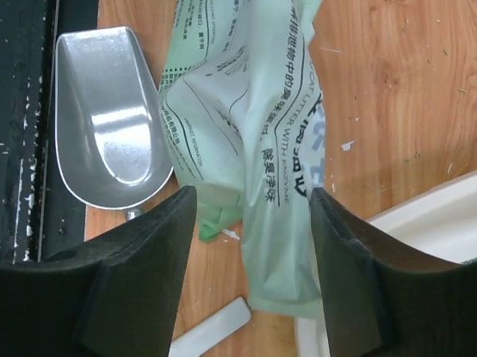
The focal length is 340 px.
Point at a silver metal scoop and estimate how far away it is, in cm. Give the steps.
Location: (113, 158)
Endpoints: (87, 31), (124, 209)
Apparent size = sqrt((124 - 87)^2 + (209 - 31)^2) = 182 px
True size ≈ 13.8 cm
Depth = focal length * true size / apparent size = 340 * 13.8 / 182 = 25.8 cm
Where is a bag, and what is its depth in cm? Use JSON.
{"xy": [244, 115], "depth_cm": 12.0}
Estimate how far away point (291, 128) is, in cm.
13.4
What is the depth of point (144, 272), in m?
0.087
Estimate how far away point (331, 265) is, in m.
0.104
